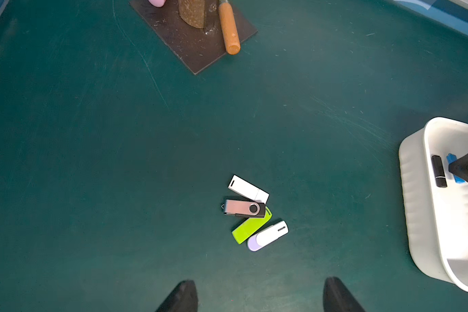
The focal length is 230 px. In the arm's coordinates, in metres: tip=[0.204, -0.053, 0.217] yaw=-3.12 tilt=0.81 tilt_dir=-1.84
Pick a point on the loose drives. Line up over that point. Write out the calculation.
Loose drives: pixel (250, 214)
Where the gripper would land: (215, 238)
Offset right in the picture ≈ 0.042 m
Offset up in the picture ≈ 0.027 m
Picture right, in the arm's axes = (cos(yaw), sin(yaw)) = (cos(-3.12), sin(-3.12)) = (-1.000, -0.022)
Picture up, in the arm's axes = (-sin(yaw), cos(yaw)) = (0.022, -1.000)
Move = offset right · picture right + offset up · picture up = 0.042 · (-1.000, -0.022) + 0.027 · (0.022, -1.000) = (-0.041, -0.028) m
Goal = tip + move = (0.204, -0.053) + (-0.041, -0.028) = (0.163, -0.081) m
Length of the move = √((-0.041)² + (-0.028)²) = 0.050 m
Lined up before the move (within 0.02 m)? 0.050 ≥ 0.02, so no
